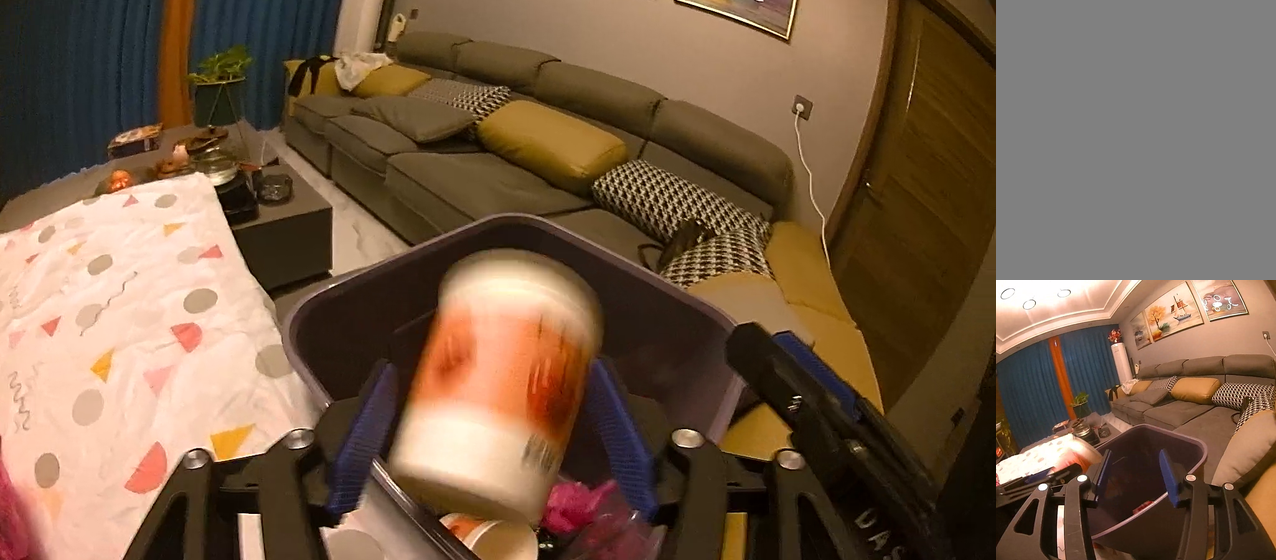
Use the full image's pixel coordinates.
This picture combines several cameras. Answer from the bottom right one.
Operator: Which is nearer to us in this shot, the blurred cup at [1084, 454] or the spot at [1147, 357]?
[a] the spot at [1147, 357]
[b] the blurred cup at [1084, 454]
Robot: [b] the blurred cup at [1084, 454]
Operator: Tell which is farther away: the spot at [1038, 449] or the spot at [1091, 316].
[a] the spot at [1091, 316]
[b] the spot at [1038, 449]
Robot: [a] the spot at [1091, 316]
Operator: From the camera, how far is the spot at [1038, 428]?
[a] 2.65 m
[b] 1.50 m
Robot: [a] 2.65 m
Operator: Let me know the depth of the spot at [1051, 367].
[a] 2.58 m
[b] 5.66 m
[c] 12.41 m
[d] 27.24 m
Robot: [a] 2.58 m
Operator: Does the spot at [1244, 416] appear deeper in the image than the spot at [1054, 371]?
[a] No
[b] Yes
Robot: [a] No
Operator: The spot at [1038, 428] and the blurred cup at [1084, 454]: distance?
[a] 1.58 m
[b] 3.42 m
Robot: [b] 3.42 m
